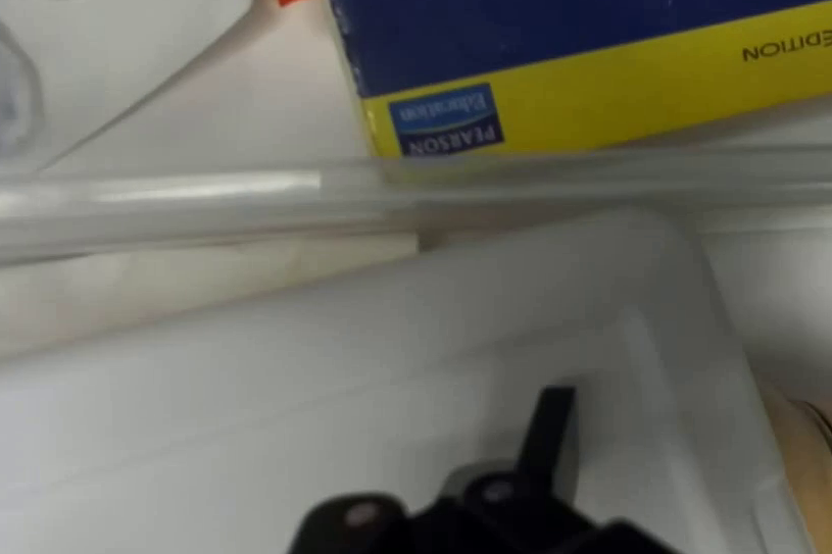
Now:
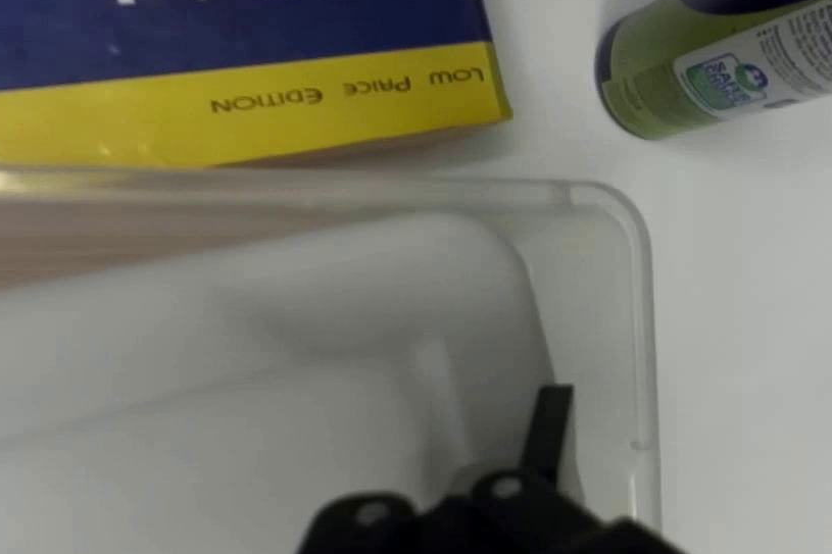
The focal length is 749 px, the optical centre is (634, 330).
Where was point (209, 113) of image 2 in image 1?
[740, 62]
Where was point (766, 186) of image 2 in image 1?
out of view
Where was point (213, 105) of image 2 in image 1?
[744, 53]
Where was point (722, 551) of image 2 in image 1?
out of view
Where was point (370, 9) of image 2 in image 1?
out of view
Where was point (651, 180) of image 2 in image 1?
out of view
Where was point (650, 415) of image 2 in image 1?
out of view
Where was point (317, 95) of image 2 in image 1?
out of view
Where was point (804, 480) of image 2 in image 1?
out of view
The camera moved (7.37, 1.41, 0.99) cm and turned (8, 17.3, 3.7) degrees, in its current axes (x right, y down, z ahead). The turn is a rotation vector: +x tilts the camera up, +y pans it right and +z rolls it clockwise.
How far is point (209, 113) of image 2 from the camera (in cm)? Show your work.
Same point in image 1: (740, 62)
Lens distortion: small
Corrected for the turn = (740, 62) rotated by (-8, -17.3, -3.7) degrees = (498, 176)
Parallax in x = 498 - 209 = 289 px
Pixels from centre = 498 - 634 = -136 px
Depth = (focal length * move right - pixels from centre * move ahead) / parallax = (749 * 7.37 - (-136) * 0.99) / 289 = (5520.13 - (-134.64)) / 289 = 5654.77 / 289 = 19.6 cm
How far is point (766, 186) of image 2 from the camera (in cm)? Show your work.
Same point in image 1: out of view, so can't triangulate
Estimated depth: about 35.5 cm
